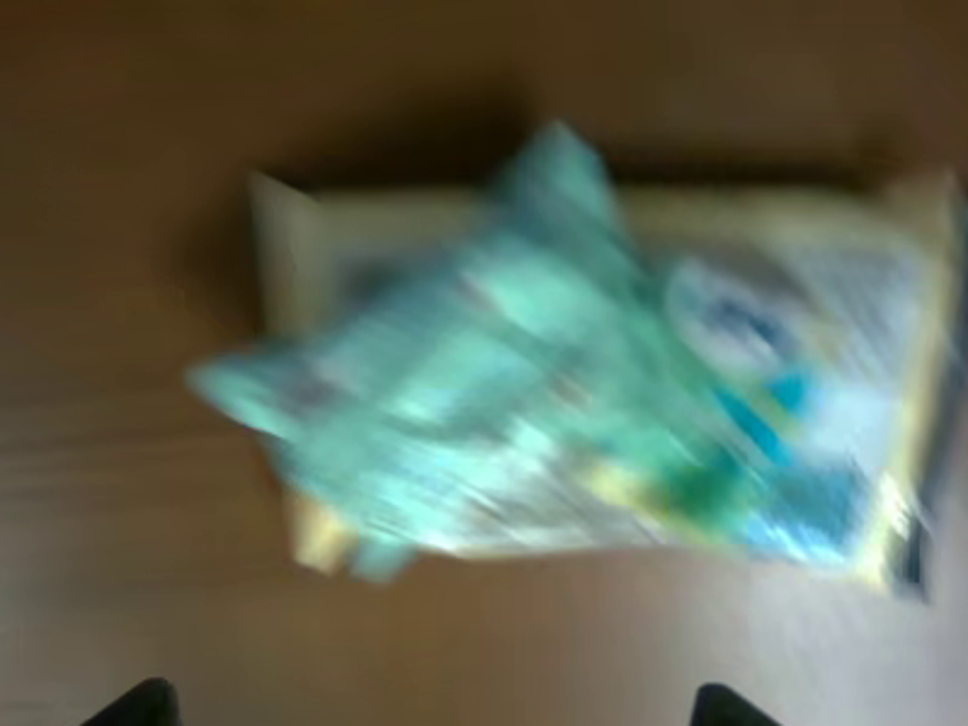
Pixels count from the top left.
<question>If the image is rotated 180 degrees, which side of the cream packet @ 826,416 does the teal packet @ 474,365 end up on: right or left?</question>
<answer>Right.</answer>
<question>Which way do you tap the teal packet @ 474,365, right or left in this view, to open the gap between it and the cream packet @ 826,416?</question>
<answer>Left.</answer>
